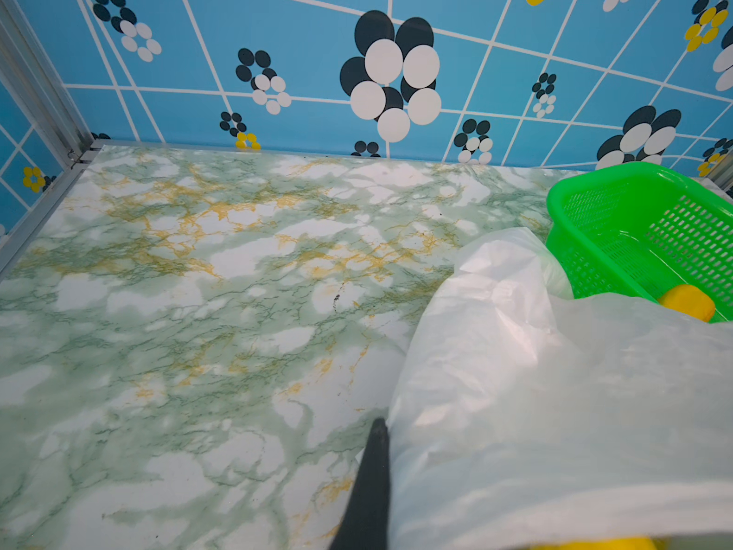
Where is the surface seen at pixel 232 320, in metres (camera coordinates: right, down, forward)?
(-0.131, 0.040, 0.321)

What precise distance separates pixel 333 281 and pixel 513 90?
15.99 inches

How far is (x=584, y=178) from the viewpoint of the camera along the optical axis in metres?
0.358

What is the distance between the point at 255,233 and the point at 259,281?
0.068 meters

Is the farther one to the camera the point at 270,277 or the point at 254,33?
the point at 254,33

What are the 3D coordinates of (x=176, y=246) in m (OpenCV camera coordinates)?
(-0.213, -0.033, 0.367)

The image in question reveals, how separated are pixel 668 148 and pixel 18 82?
1042mm

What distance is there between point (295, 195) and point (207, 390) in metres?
0.251

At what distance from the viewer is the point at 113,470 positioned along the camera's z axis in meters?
0.248

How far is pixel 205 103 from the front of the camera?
0.461 metres

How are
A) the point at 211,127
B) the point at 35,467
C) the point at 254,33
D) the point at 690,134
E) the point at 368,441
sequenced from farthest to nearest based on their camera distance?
the point at 690,134 → the point at 211,127 → the point at 254,33 → the point at 35,467 → the point at 368,441

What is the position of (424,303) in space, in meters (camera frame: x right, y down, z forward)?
(0.068, 0.029, 0.352)

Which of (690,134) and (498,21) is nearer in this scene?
(498,21)

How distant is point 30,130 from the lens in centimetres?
42.9

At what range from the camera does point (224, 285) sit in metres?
0.343

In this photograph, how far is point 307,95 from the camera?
460 mm

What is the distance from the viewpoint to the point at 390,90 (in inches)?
18.16

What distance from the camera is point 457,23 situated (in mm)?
401

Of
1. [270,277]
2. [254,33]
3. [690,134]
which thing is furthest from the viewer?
[690,134]

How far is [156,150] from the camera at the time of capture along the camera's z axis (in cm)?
46.1

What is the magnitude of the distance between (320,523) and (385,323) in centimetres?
16.3

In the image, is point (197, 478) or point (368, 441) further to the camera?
point (197, 478)

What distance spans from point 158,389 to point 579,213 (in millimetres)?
494
